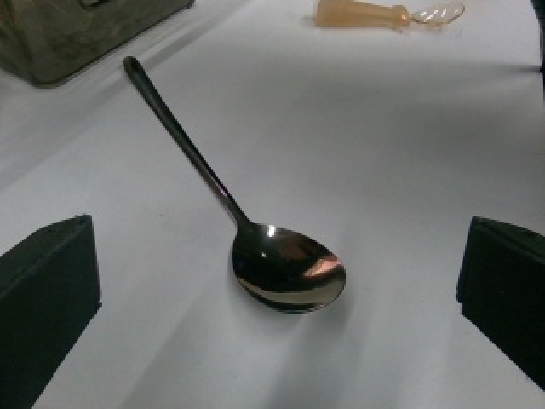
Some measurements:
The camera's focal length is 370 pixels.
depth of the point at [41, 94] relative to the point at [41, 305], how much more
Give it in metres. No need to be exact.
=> 0.13 m
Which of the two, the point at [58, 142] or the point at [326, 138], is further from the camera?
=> the point at [326, 138]
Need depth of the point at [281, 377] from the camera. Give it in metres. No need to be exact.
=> 0.13 m
